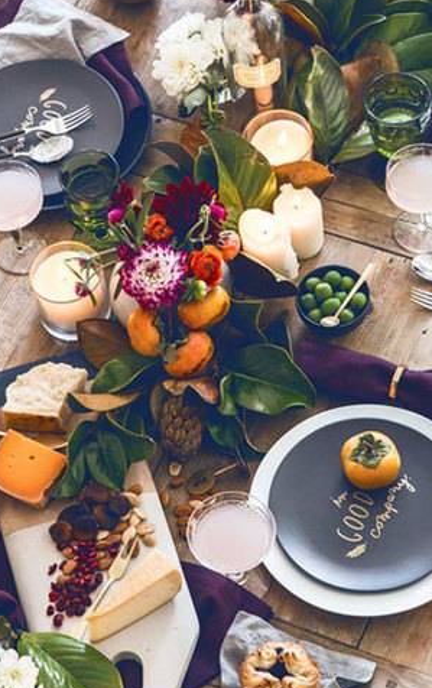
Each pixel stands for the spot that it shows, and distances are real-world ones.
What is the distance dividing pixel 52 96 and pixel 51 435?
1.93 feet

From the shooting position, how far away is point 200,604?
65.3 inches

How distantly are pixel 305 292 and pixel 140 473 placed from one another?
33 centimetres

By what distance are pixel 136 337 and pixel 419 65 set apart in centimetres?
63

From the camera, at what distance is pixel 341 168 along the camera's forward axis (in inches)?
78.9

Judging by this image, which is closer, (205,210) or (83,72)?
(205,210)

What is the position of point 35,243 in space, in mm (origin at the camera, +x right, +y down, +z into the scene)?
(-258, -143, 1999)

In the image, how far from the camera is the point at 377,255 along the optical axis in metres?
1.92

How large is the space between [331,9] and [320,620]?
0.90 meters

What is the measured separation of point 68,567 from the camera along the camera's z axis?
1687 millimetres

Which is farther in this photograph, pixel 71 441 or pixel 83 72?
pixel 83 72

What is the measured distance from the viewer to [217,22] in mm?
1987

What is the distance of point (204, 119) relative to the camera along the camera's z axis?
6.59ft

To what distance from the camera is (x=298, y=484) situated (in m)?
1.74

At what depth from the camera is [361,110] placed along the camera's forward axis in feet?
6.52

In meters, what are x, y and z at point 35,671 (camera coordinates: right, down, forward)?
(-0.19, 0.34, 1.49)

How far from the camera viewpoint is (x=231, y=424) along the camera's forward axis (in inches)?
69.4

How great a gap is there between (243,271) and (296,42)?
45 cm

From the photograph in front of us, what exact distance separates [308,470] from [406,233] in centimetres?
38

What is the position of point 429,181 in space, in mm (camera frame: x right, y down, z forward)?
(285, -216, 1869)

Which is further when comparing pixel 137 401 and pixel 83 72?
pixel 83 72
